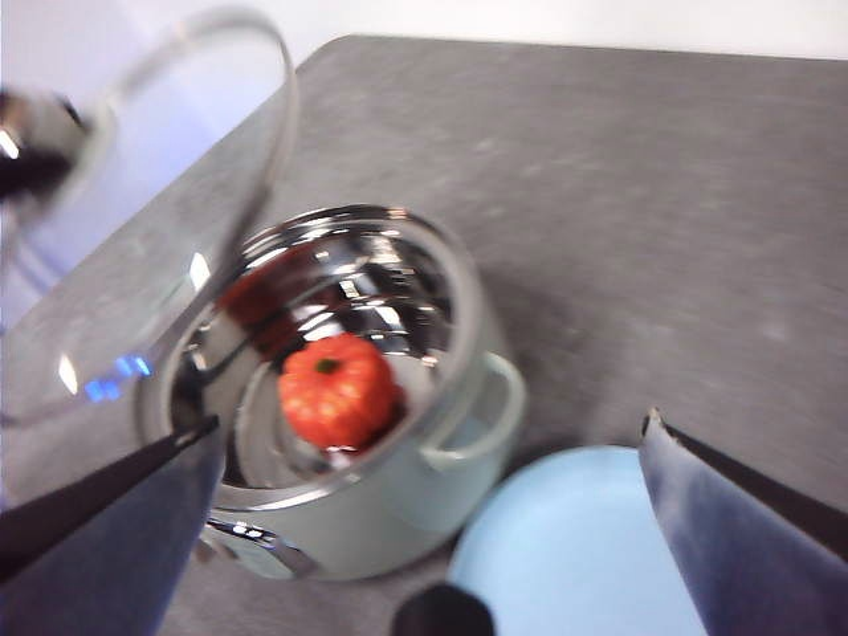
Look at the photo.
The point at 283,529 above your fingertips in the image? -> no
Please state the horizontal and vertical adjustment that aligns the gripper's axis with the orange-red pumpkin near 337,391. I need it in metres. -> 0.06m left; 0.11m down
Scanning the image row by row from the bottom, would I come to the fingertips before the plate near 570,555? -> no
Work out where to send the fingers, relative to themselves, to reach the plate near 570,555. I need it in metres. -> 0.09m right; 0.21m down; 0.18m forward
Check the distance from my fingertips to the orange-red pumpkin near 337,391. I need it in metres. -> 0.25m
